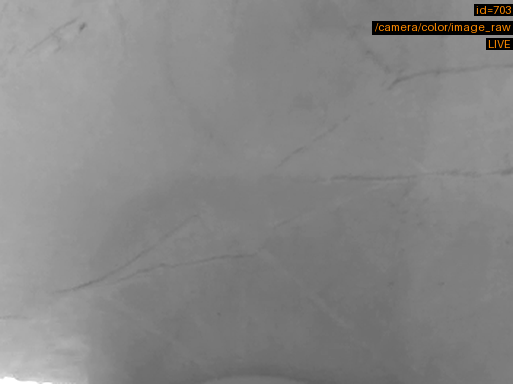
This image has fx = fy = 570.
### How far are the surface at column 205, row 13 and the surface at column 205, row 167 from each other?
Around 0.02 meters

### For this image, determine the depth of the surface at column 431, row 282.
Around 0.08 meters

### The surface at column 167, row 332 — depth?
Around 0.09 meters

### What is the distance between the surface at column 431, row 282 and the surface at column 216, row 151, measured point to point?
Around 0.04 meters

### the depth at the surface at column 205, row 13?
Around 0.08 meters

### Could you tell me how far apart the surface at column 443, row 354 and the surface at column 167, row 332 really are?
Around 0.04 meters

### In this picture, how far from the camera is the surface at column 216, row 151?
Around 0.08 meters

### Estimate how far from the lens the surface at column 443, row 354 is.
Around 0.09 meters

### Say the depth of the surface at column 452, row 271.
Around 0.08 meters

